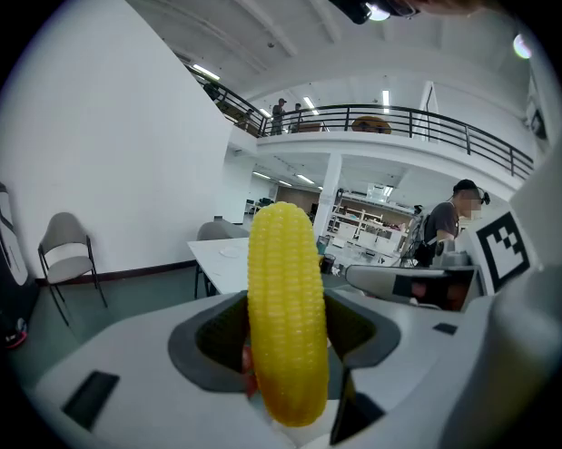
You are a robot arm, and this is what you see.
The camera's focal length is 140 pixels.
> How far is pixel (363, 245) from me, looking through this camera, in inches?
Roughly 90.8 inches.
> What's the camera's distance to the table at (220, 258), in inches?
Roughly 31.6 inches.
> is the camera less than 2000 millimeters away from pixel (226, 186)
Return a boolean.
False
